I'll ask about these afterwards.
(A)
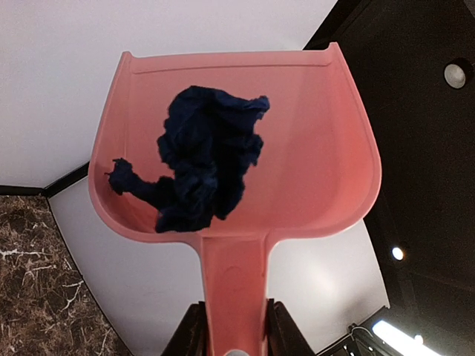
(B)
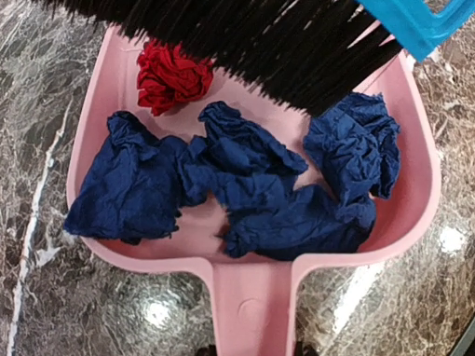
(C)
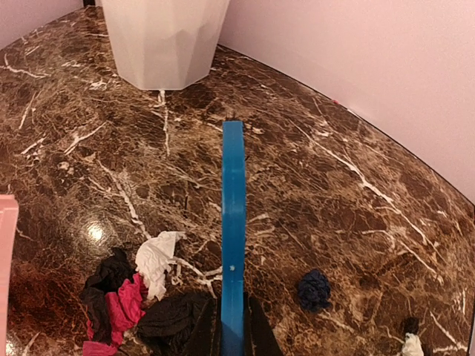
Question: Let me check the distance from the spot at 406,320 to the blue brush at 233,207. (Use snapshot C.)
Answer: Around 30.1 centimeters.

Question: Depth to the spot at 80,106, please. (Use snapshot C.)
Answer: The depth is 32.0 centimeters.

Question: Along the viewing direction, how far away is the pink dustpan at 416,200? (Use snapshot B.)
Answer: Roughly 10.3 centimeters.

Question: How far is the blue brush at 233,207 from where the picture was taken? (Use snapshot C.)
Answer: Somewhere near 8.1 centimeters.

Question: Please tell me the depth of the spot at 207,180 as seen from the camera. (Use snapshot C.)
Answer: Around 28.7 centimeters.

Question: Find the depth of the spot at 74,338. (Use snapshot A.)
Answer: Roughly 46.3 centimeters.

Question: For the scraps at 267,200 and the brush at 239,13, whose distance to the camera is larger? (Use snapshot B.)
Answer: The scraps, I'd say.

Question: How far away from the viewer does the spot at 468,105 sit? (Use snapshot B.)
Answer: Depth: 13.5 centimeters.

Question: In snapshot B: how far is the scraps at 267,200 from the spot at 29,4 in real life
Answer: That's roughly 22.7 centimeters.

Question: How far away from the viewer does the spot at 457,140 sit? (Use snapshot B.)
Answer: The depth is 13.3 centimeters.

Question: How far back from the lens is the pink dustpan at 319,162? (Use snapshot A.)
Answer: It's roughly 13.6 centimeters from the lens.

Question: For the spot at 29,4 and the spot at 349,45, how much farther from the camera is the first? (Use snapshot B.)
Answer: by 11.7 centimeters

